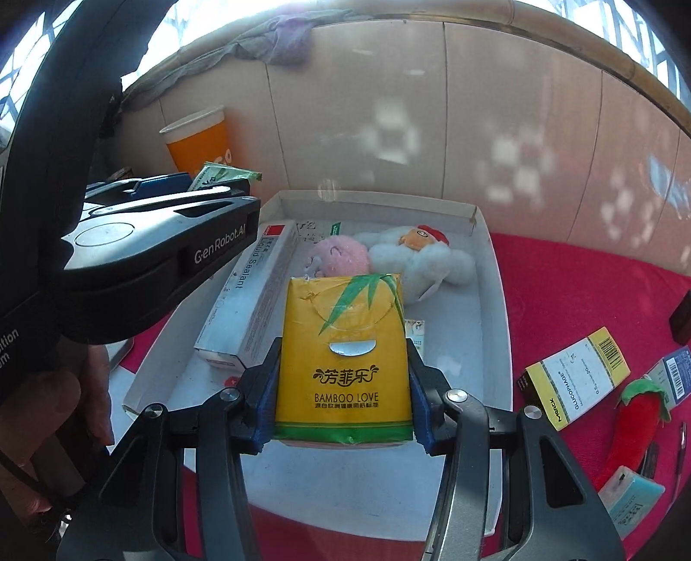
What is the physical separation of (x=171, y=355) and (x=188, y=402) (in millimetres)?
42

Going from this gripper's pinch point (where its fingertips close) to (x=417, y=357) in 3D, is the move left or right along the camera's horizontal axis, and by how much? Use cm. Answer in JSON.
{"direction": "right", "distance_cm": 2.8}

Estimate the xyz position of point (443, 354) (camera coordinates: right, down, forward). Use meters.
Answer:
(0.078, 0.056, 0.190)

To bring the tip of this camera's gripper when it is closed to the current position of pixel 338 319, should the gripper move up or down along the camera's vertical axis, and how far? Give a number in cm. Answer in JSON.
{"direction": "up", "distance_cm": 2.2}

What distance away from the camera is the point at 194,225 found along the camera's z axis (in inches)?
2.42

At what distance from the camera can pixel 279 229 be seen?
0.280 meters

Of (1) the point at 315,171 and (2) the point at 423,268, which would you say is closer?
(2) the point at 423,268

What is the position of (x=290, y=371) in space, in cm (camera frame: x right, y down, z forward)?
(-1.9, 3.3, 9.4)

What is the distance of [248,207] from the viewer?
0.089 metres

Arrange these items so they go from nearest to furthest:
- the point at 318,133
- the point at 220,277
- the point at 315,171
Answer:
the point at 220,277, the point at 318,133, the point at 315,171

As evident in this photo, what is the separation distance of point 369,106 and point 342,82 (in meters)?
0.041

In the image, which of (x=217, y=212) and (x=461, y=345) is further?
(x=461, y=345)

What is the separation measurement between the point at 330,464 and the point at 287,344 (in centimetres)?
10.3

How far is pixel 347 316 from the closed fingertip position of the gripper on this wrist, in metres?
0.034

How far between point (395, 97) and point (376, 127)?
0.042 metres

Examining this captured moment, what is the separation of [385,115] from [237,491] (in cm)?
31.2

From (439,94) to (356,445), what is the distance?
299 millimetres

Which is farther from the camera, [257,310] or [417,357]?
[257,310]

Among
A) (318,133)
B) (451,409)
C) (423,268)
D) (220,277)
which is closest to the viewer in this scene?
(451,409)

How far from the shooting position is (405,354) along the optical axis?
0.095 metres

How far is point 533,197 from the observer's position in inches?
9.96

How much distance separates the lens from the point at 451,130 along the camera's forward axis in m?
0.236

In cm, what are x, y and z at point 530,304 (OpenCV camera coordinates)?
(18.4, 2.2, 21.4)

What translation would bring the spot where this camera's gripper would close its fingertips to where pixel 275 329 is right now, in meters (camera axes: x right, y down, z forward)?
(-0.059, 0.005, 0.093)

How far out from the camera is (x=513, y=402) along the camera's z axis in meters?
0.152

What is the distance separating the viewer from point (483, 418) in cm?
6.3

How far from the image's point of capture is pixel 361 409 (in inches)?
3.30
